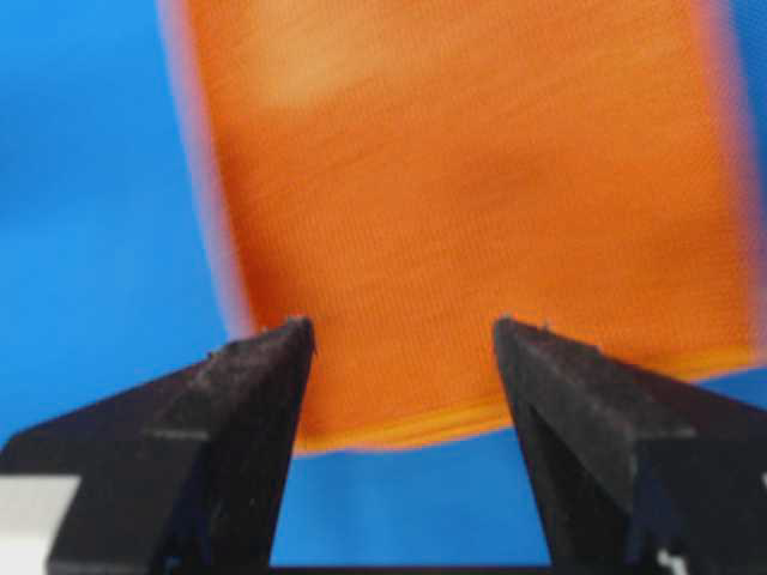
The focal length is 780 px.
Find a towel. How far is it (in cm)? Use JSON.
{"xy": [469, 191], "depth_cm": 21.9}
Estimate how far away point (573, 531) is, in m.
0.126
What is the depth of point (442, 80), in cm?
22.2
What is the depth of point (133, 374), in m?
0.249
